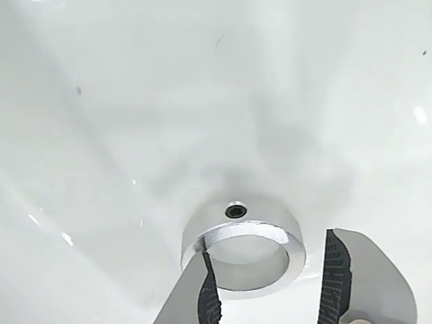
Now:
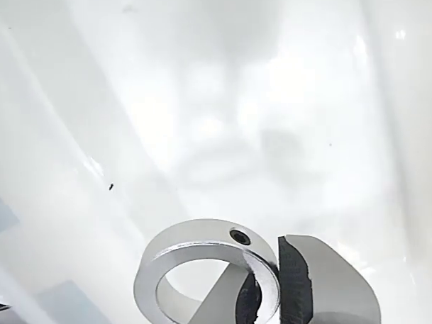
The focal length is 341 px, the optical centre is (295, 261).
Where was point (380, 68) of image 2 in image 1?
out of view
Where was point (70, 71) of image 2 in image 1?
out of view
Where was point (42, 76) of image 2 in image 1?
out of view
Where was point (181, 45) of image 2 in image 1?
out of view
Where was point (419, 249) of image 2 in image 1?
out of view
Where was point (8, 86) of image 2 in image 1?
out of view
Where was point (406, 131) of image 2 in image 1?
out of view
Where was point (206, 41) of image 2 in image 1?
out of view
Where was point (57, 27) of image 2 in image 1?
out of view
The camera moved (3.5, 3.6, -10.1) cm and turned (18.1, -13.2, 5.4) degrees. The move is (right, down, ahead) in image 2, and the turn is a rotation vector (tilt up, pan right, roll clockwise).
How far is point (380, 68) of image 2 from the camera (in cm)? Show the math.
Same point in image 1: out of view, so can't triangulate
Depth by eye: about 18.2 cm
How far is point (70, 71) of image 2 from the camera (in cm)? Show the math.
Same point in image 1: out of view, so can't triangulate
Depth by eye: about 17.7 cm
